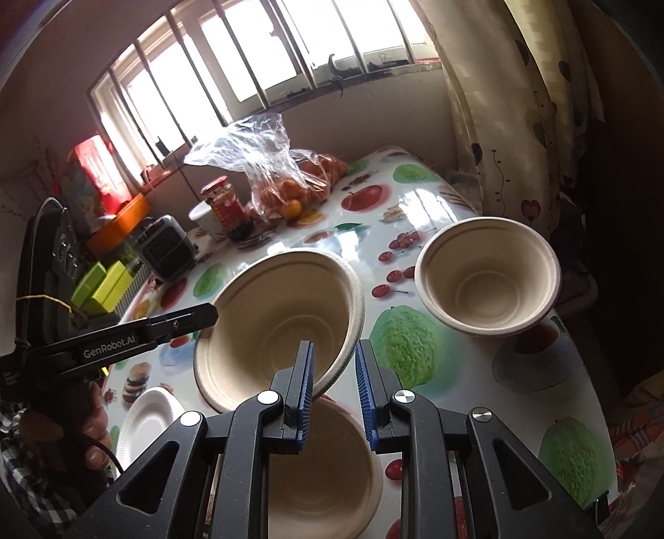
**Can you estimate how far the spot at pixel (274,127) is from the spot at pixel (348,255) (inches)?**
14.2 inches

**If you measured straight from the spot at pixel (347,420) to the spot at pixel (343,425) with a ruler, what would you get (inches)?**
0.4 inches

**How far is the spot at pixel (274,127) from where the picture was taken (inches)?**
18.7 inches

**So how much further back is the spot at pixel (347,95) than the spot at pixel (347,420), then (inches)?**
14.8 inches

